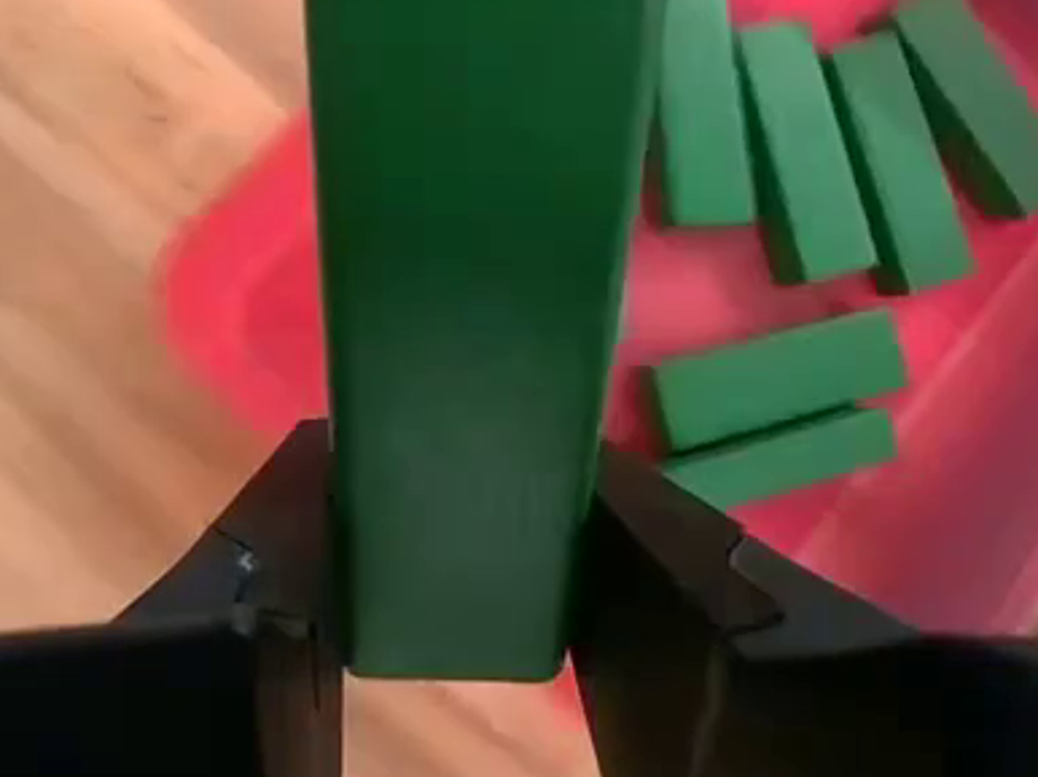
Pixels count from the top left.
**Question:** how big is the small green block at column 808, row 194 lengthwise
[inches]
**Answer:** It comes to about 2.9 in.

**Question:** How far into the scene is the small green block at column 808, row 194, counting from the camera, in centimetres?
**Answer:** Depth: 24.8 cm.

